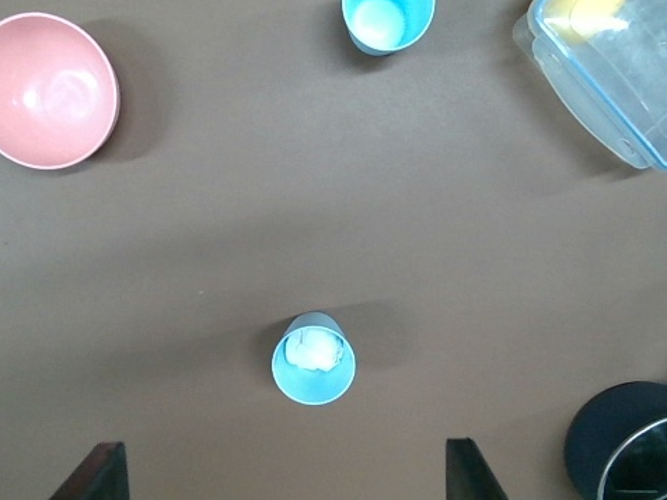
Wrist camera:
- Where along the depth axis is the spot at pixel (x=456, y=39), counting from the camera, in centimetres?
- 52.8 centimeters
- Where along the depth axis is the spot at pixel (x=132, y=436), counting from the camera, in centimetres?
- 58.8 centimeters
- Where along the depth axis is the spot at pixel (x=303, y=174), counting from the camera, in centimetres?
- 54.6 centimeters
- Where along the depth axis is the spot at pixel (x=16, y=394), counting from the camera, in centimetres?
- 57.8 centimeters
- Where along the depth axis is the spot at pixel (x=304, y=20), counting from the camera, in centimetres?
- 52.2 centimeters
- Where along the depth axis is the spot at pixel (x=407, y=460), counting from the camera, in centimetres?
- 60.1 centimeters
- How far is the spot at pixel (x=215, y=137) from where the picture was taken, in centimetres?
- 53.8 centimeters
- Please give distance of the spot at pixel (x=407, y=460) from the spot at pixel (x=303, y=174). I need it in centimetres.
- 33.3 centimeters
